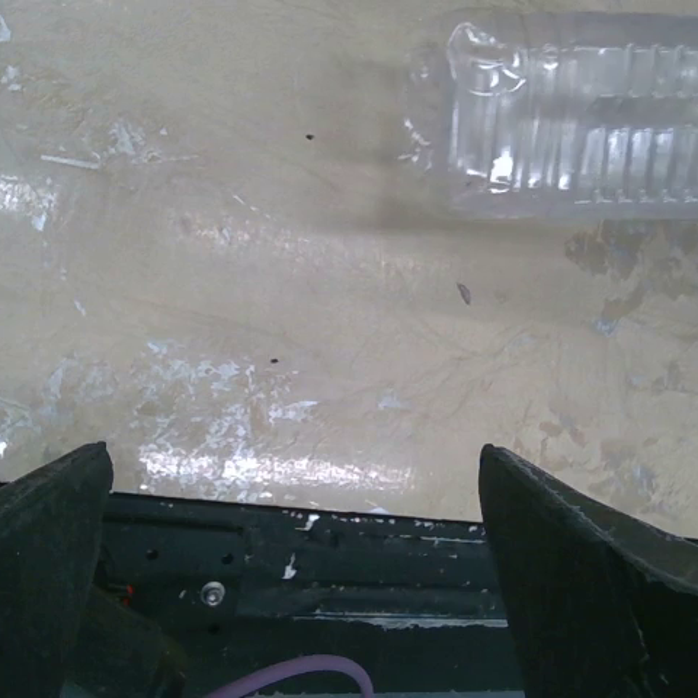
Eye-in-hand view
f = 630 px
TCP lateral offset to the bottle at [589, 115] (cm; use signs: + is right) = 13.7
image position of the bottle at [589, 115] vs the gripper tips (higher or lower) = higher
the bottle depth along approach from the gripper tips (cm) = 20.8
